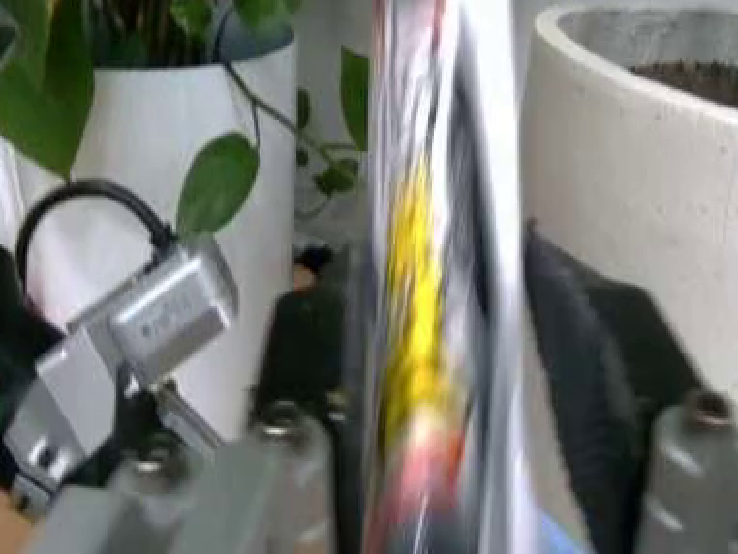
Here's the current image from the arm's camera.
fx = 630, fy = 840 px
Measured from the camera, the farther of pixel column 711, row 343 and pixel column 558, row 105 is pixel column 558, row 105.
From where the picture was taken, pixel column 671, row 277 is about 11.0 in away.
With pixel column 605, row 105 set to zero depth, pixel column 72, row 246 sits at 17.5 in.
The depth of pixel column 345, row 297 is 4.5 in.
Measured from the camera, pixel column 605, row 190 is 12.0 in away.
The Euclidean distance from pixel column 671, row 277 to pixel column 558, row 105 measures 4.0 in.
